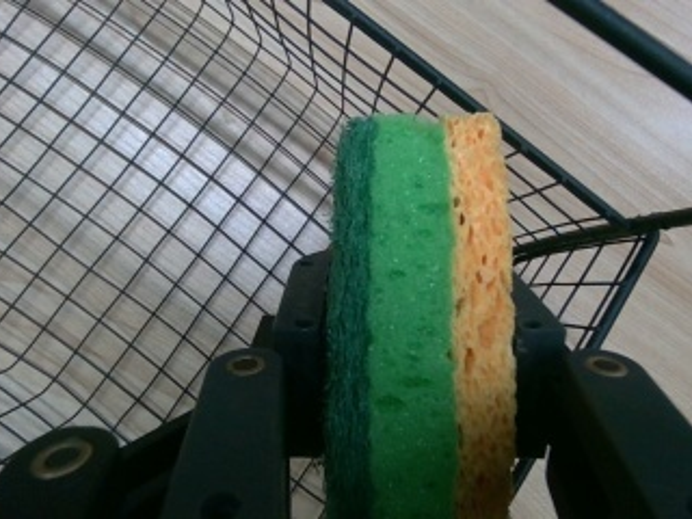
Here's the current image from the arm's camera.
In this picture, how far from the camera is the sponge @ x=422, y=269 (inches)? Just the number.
2.6
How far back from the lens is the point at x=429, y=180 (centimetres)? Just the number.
6.9
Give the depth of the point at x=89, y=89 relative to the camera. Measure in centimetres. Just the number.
17.3
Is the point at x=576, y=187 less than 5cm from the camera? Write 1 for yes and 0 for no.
0
